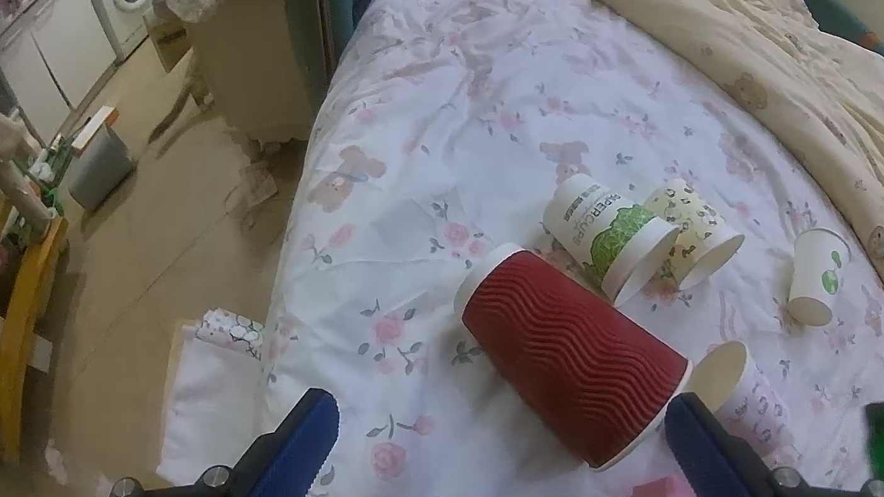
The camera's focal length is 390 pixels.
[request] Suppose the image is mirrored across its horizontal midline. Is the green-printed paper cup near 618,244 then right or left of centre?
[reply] Right.
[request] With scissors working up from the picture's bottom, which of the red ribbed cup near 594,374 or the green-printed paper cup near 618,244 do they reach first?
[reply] The red ribbed cup.
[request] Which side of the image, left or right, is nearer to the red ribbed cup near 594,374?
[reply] Right.
